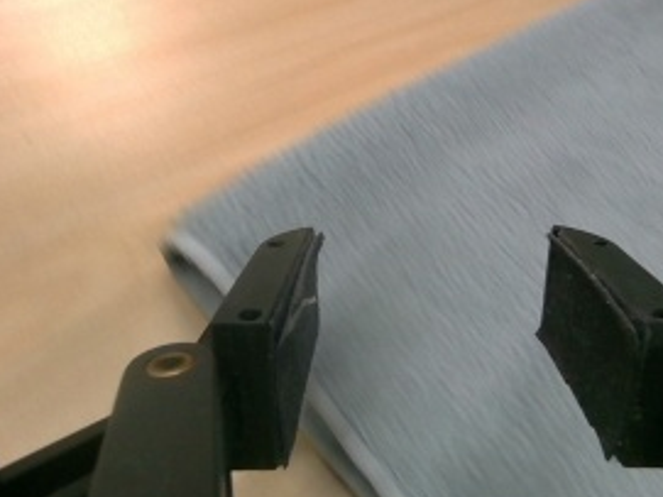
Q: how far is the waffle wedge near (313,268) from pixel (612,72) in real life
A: No waffle wedge in view, so I can't say.
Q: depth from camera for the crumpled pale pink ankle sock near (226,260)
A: The camera can't see the crumpled pale pink ankle sock from here.
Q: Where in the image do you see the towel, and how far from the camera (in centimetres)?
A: (620,162), 21.6 cm
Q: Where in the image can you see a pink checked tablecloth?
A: I don't see a pink checked tablecloth.
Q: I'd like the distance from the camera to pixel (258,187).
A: Approximately 18.1 cm.
